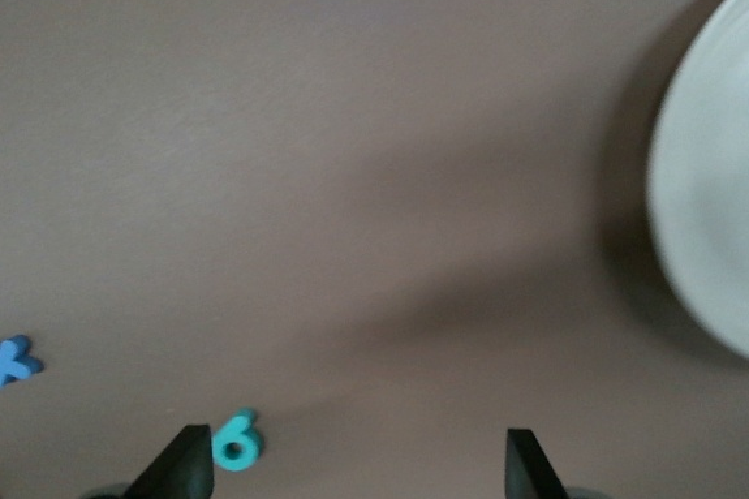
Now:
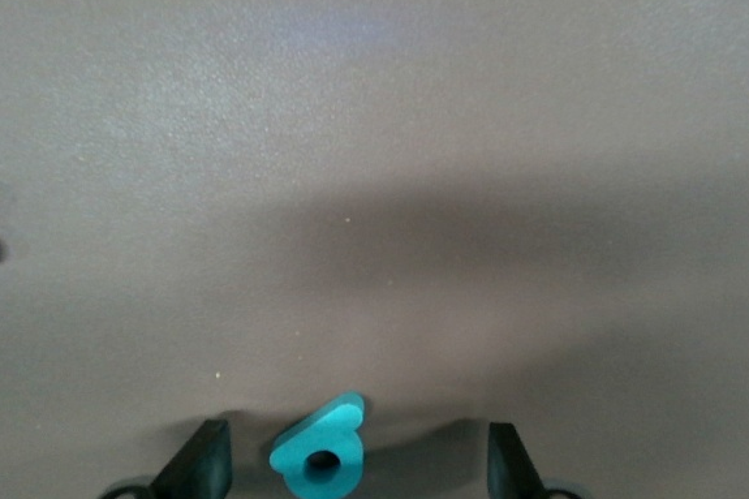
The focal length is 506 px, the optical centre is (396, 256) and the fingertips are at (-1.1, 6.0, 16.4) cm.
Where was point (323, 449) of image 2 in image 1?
[232, 441]
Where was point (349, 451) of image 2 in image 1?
[247, 441]
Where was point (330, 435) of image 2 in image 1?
[233, 434]
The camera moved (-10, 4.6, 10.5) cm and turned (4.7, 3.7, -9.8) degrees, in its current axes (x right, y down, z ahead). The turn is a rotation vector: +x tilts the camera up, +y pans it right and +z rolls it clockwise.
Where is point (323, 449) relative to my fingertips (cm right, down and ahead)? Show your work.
Same point in image 1: (232, 441)
Lens distortion: small
Corrected for the turn = (232, 441) rotated by (-4.7, -3.7, 9.8) degrees = (154, 459)
Disparity in x = 154 - 323 = -169 px
Pixels from centre = 154 - 396 = -242 px
Depth = (focal length * move right - pixels from centre * move ahead) / disparity = (506 * (-10) - (-242) * 10.5) / (-169) = (-5060 - (-2541)) / (-169) = -2519 / (-169) = 14.9 cm
Right of the camera = (x - centre x) * depth / focal length = (323 - 396) * 14.9 / 506 = -2.1 cm
Down from the camera = (y - centre y) * depth / focal length = (449 - 256) * 14.9 / 506 = 5.7 cm
From the fingertips = (right, down, depth) - fingertips = (-2.1, 5.7, 14.9) - (-1.1, 6.0, 16.4) = (-1.0, -0.3, -1.5) cm
Between the fingers? yes
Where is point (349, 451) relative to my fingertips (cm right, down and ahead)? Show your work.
Same point in image 1: (247, 441)
Lens distortion: small
Corrected for the turn = (247, 441) rotated by (-4.7, -3.7, 9.8) degrees = (170, 462)
Disparity in x = 170 - 349 = -179 px
Pixels from centre = 170 - 396 = -226 px
Depth = (focal length * move right - pixels from centre * move ahead) / disparity = (506 * (-10) - (-226) * 10.5) / (-179) = (-5060 - (-2373)) / (-179) = -2687 / (-179) = 15.0 cm
Right of the camera = (x - centre x) * depth / focal length = (349 - 396) * 15.0 / 506 = -1.4 cm
Down from the camera = (y - centre y) * depth / focal length = (451 - 256) * 15.0 / 506 = 5.8 cm
From the fingertips = (right, down, depth) - fingertips = (-1.4, 5.8, 15.0) - (-1.1, 6.0, 16.4) = (-0.3, -0.2, -1.4) cm
Between the fingers? yes
